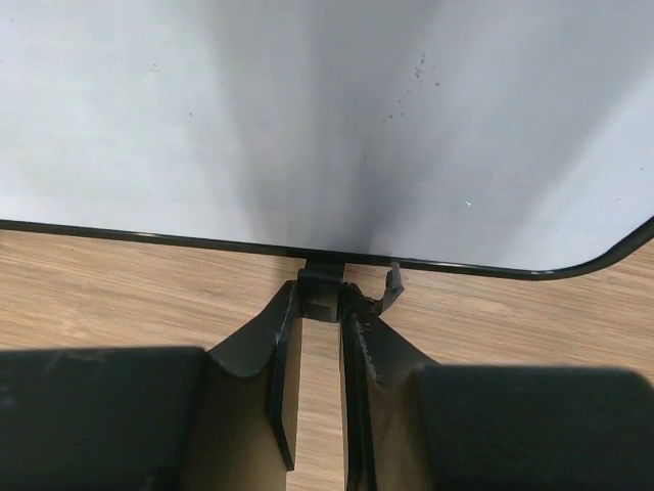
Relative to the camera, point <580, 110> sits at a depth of 73 mm.
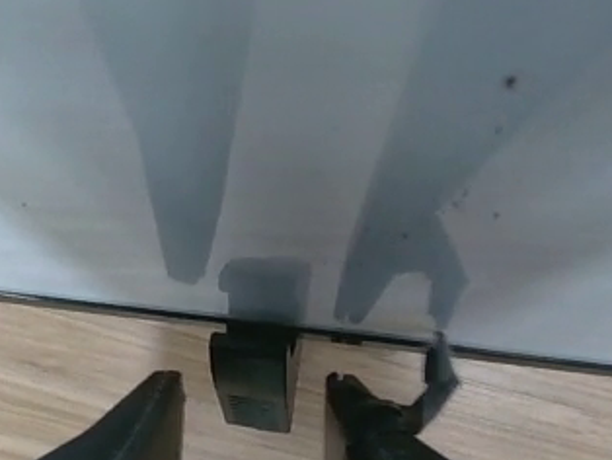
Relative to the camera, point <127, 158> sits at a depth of 99 mm.
